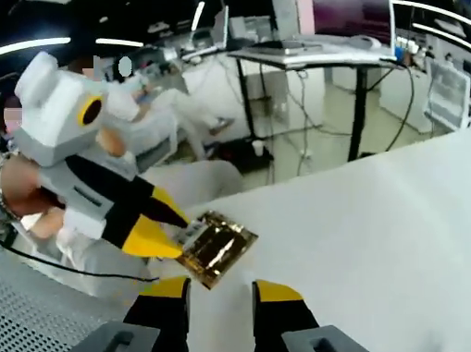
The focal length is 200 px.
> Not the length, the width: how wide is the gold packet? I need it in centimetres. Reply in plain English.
The gold packet: about 5.8 centimetres.
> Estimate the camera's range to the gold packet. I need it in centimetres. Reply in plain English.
I'd say 16.6 centimetres.
